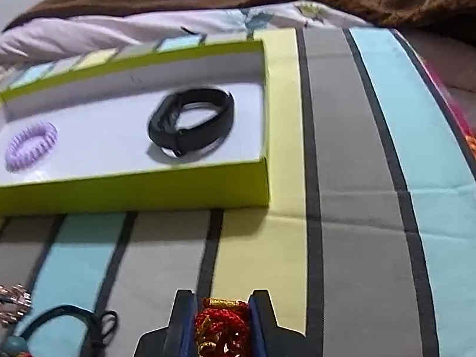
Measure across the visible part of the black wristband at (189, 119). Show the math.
True span ≈ 5.9 cm
Opposite edges: (148, 133), (233, 106)
Span in pixels = √((233 - 148)² + (133 - 106)²) = 89 px
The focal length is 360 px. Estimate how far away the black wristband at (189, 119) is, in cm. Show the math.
Depth = focal length × true span / span in pixels = 360 × 5.9 / 89 = 23.9 cm
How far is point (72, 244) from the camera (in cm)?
20.5
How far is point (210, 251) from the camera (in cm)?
18.5
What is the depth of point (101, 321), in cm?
16.7
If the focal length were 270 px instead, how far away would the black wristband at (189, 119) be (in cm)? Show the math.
Depth = focal length × true span / span in pixels = 270 × 5.9 / 89 = 17.9 cm
